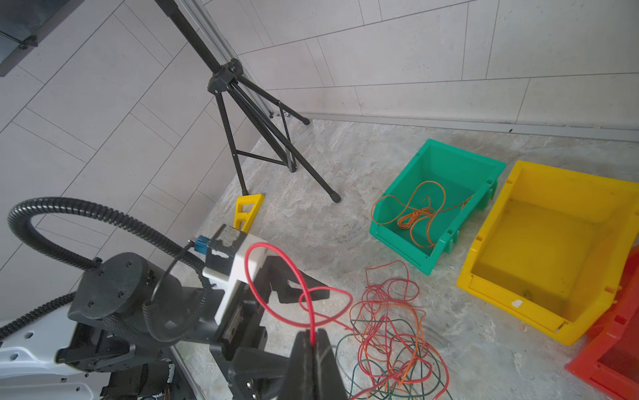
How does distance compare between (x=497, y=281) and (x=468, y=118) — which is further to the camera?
(x=468, y=118)

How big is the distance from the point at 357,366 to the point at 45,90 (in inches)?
33.05

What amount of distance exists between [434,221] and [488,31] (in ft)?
0.93

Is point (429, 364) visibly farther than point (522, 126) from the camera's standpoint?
No

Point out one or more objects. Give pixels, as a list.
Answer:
- red cable (313,312)

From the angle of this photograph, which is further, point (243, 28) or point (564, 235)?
point (243, 28)

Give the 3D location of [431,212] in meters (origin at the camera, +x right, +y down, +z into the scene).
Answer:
(0.228, 0.002, 0.418)

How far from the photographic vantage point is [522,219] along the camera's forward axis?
1.145 feet

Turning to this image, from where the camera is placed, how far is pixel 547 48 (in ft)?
1.05

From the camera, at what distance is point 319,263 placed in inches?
19.22

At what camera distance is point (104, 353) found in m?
0.24

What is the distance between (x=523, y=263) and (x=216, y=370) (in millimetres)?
600

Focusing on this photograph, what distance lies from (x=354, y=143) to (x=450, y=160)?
0.824ft

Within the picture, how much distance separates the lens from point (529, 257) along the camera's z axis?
0.33 meters

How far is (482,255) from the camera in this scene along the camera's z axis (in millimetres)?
354

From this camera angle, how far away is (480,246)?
0.974 feet

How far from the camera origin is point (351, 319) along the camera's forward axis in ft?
1.34

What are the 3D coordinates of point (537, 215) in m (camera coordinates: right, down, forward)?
(0.350, 0.005, 0.342)
